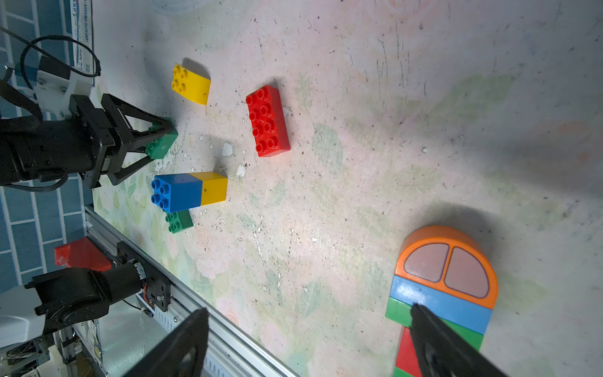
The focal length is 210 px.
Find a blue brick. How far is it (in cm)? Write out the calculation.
Pixel: (176, 189)
Endpoints: (175, 174), (178, 211)
Span in the image = sqrt((178 - 175)**2 + (211 - 174)**2) = 37 px
Physical span ~ 4.2 cm
Depth = focal length * physical span / span in the image = 210 * 4.2 / 37 = 23.8 cm
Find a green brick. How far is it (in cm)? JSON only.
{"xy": [399, 309], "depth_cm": 17.2}
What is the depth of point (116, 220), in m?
0.51
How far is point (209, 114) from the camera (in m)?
0.30
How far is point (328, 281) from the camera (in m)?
0.24
